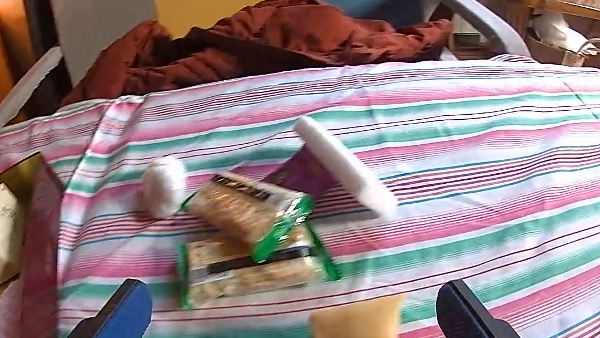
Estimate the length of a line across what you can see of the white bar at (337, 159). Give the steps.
Real size ≈ 11.4 cm
Edges: (297, 121), (394, 215)
Size in the image = √((394 − 297)² + (215 − 121)²) = 135 px
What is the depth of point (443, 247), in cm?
24.6
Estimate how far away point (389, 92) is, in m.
0.387
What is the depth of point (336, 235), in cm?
26.7
